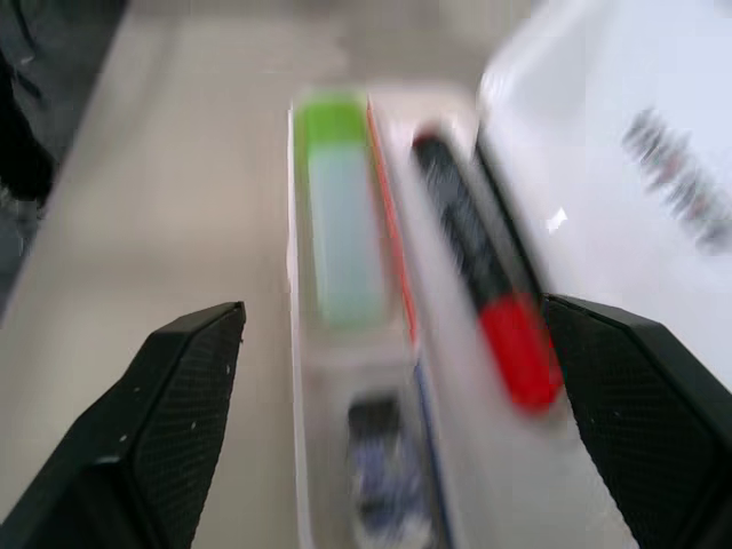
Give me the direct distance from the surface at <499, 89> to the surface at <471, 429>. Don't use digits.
Seventeen centimetres

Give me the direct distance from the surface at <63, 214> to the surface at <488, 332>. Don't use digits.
Twenty-one centimetres

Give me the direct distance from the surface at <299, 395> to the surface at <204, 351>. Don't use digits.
Nine centimetres

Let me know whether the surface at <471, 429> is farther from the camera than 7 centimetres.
Yes

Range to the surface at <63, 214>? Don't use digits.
Twenty-two centimetres

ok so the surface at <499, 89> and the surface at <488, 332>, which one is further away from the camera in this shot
The surface at <499, 89>

